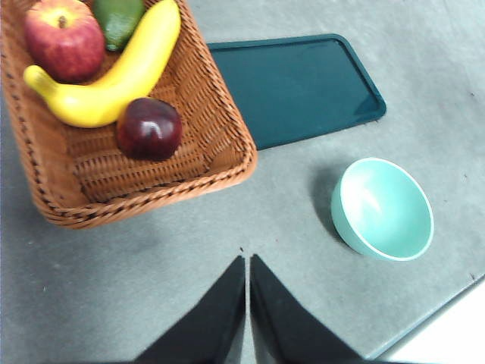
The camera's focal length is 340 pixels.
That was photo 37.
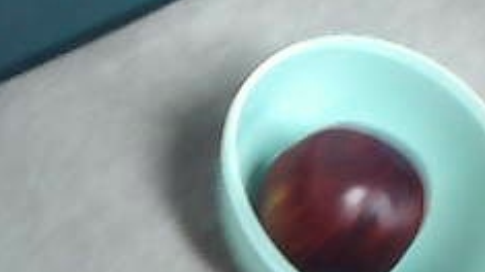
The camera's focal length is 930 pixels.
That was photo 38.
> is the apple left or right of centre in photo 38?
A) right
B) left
A) right
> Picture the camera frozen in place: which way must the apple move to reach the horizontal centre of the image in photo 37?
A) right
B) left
A) right
